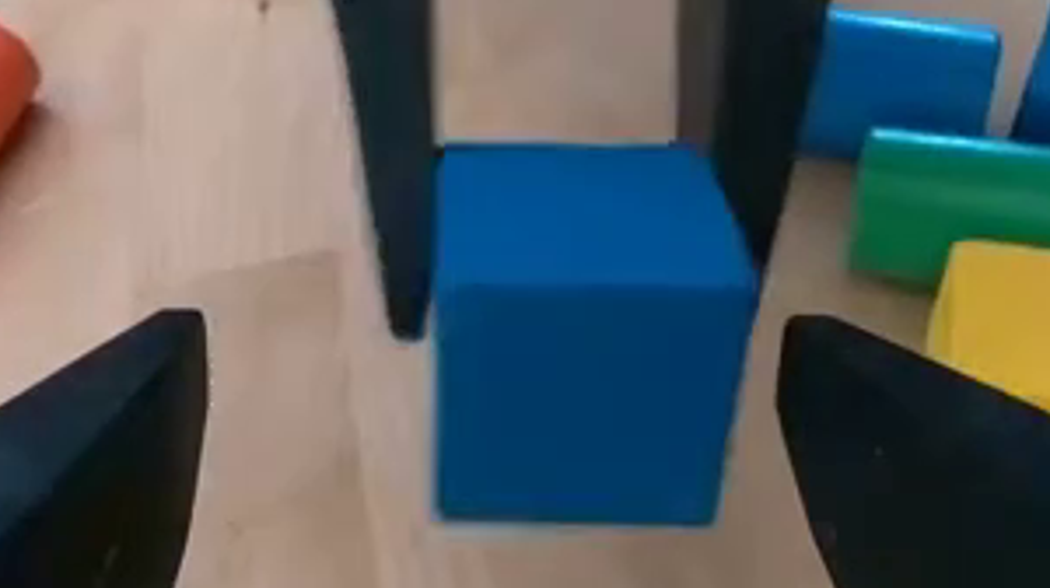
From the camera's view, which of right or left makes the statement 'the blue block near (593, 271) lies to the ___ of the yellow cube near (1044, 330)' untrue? right
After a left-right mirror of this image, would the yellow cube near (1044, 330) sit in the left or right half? left
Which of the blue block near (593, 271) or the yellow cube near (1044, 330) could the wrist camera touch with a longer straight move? the yellow cube
